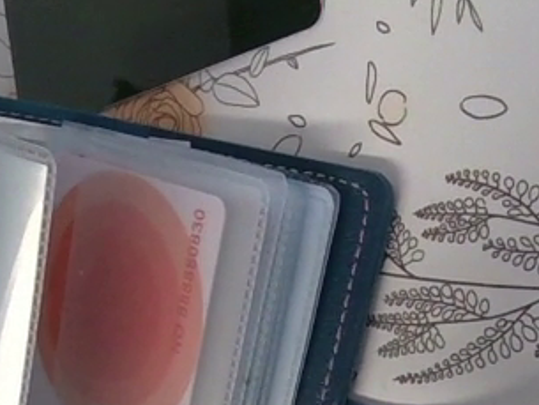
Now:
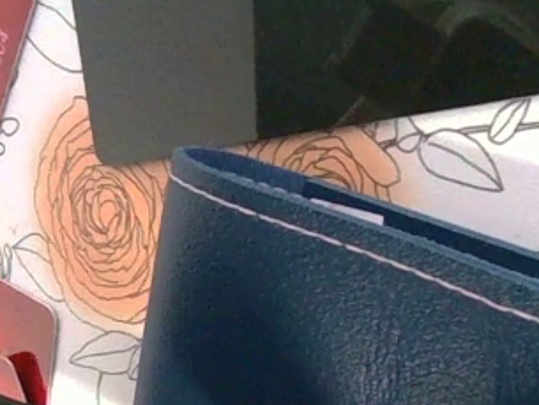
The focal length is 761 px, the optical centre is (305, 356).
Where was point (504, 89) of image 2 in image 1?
[253, 42]
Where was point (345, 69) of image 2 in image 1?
[169, 46]
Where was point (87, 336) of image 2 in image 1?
hidden
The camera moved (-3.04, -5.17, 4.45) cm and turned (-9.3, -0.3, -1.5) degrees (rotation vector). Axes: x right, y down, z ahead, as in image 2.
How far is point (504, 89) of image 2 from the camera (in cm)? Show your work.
In image 1: (253, 42)
Lens distortion: small
With the camera's turn undone = (253, 42) rotated by (9.3, 0.3, 1.5) degrees = (263, -116)
Parallax in x = 263 − 504 = -241 px
Pixels from centre = 263 − 305 = -42 px
Depth = (focal length × move right − pixels from centre × move ahead) / parallax = (761 × (-3.04) − (-42) × 4.45) / (-241) = (-2313.44 − (-186.9)) / (-241) = -2126.54 / (-241) = 8.8 cm
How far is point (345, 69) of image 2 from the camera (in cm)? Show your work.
In image 1: (169, 46)
Lens distortion: small
With the camera's turn undone = (169, 46) rotated by (9.3, 0.3, 1.5) degrees = (172, -113)
Parallax in y = -113 − 69 = -182 px
Pixels from centre = -113 − 356 = -469 px
Depth = (focal length × move down − pixels from centre × move ahead) / parallax = (761 × (-5.17) − (-469) × 4.45) / (-182) = (-3934.37 − (-2087.05)) / (-182) = -1847.32 / (-182) = 10.2 cm
